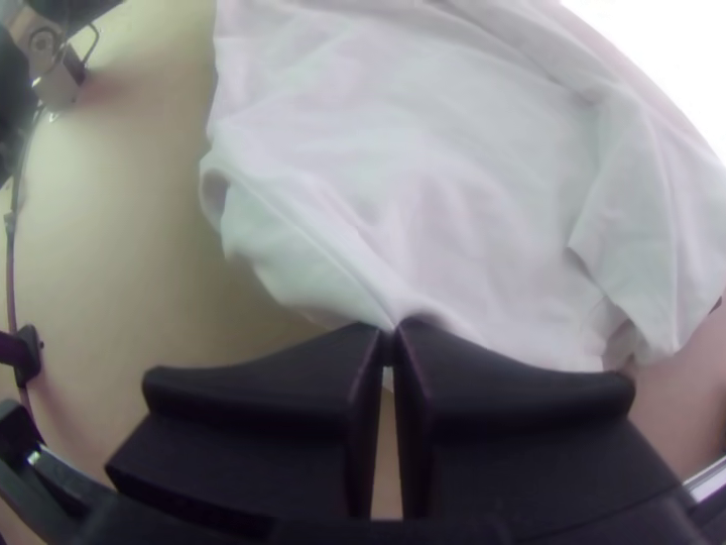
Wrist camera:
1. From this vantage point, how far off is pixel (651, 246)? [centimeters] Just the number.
16.2
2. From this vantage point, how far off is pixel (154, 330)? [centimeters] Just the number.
19.9
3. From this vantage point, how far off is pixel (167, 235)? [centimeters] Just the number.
22.0
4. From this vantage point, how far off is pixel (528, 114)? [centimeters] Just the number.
24.4
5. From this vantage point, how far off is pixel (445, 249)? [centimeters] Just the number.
19.4
